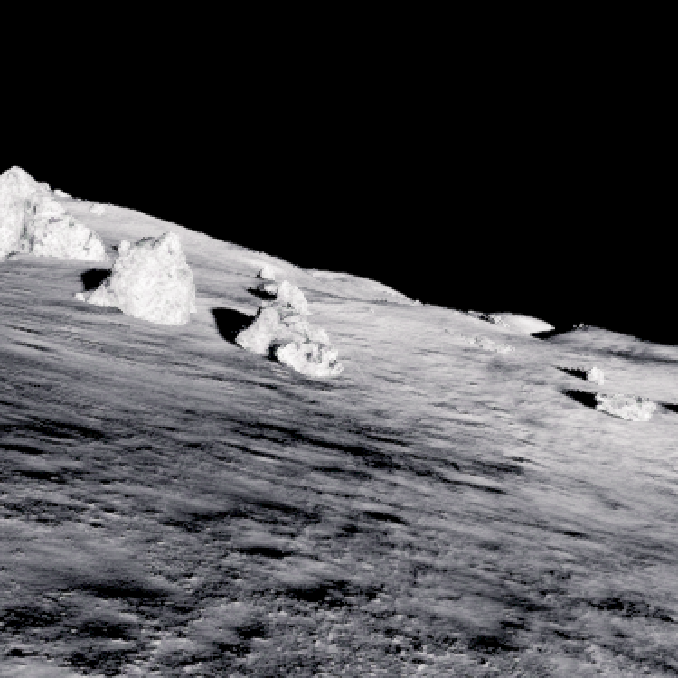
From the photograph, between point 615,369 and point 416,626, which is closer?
point 416,626

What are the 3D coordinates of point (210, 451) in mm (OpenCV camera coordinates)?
(-2665, 2332, 11853)

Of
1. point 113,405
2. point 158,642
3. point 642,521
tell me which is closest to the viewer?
point 158,642

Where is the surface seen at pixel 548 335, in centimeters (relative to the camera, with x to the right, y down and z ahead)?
(2885, -37, 8078)

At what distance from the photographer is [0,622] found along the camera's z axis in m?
4.50

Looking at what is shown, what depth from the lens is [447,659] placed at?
20.4 ft

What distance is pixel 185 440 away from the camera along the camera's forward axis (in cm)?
1211

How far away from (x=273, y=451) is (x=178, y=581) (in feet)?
24.0

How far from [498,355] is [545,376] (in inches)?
175

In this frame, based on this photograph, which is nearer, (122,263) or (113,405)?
(113,405)

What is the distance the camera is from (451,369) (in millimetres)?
37987

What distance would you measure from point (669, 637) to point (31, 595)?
8.91 meters

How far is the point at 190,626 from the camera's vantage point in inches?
209

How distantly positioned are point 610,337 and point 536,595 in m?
75.1

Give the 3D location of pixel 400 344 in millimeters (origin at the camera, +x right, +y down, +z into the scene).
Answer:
(4317, 454, 41354)

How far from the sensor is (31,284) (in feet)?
103

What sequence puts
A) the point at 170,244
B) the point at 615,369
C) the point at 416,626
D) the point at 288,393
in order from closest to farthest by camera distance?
the point at 416,626 → the point at 288,393 → the point at 170,244 → the point at 615,369

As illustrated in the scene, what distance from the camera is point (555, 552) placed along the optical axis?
11.8 meters

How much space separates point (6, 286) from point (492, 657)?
29.4 meters

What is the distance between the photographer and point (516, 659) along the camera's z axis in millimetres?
6697

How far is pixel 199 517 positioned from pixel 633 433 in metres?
33.2

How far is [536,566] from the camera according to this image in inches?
413

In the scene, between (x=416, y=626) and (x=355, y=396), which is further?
(x=355, y=396)
